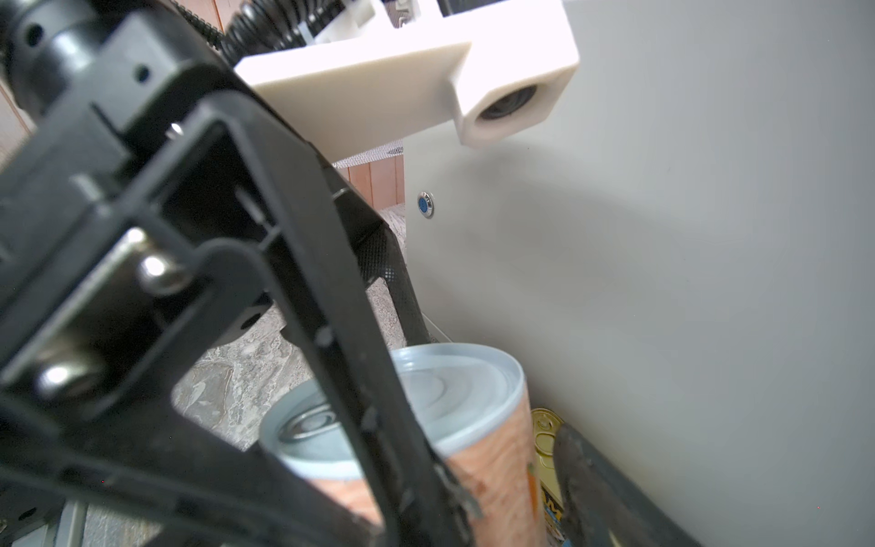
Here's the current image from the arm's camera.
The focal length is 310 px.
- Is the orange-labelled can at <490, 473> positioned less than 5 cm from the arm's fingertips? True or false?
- true
